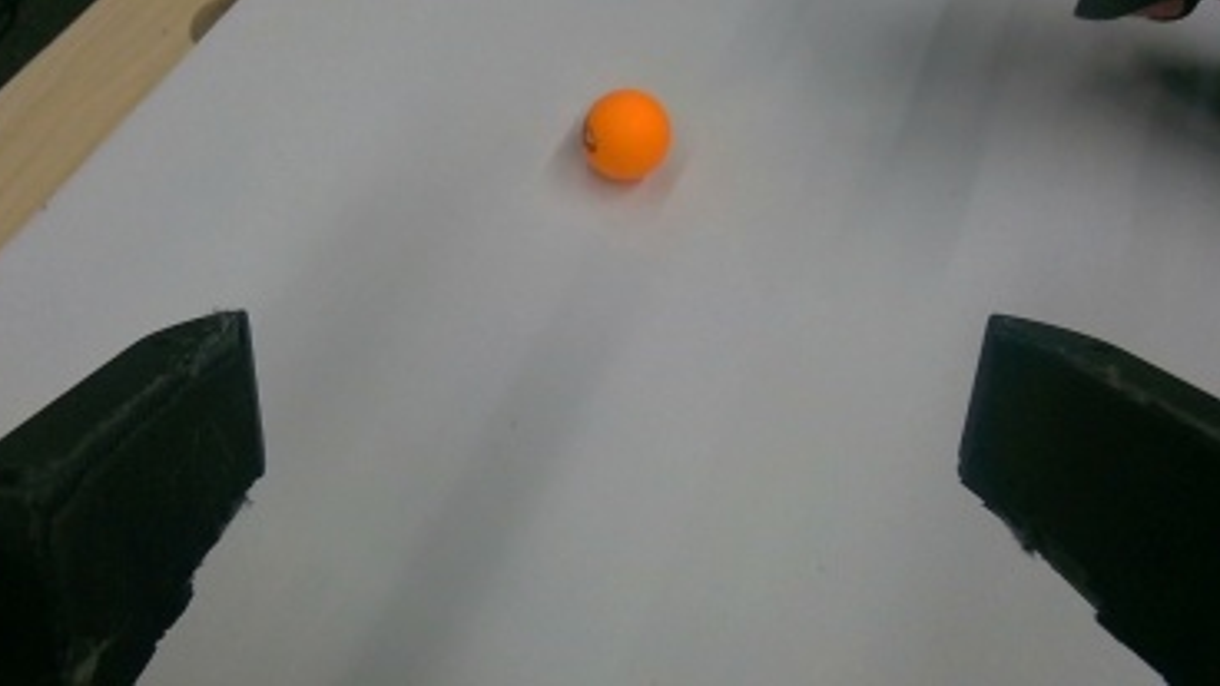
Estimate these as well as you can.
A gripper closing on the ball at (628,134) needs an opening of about 0.04 m.
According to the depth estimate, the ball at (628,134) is 0.31 m from the camera.
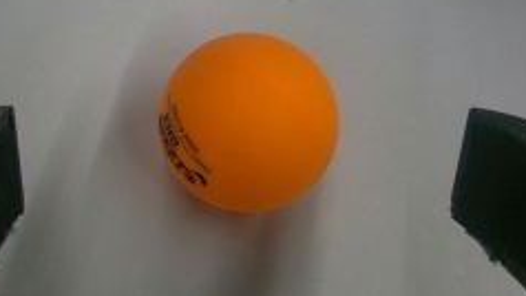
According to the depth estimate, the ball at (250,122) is 0.10 m from the camera.
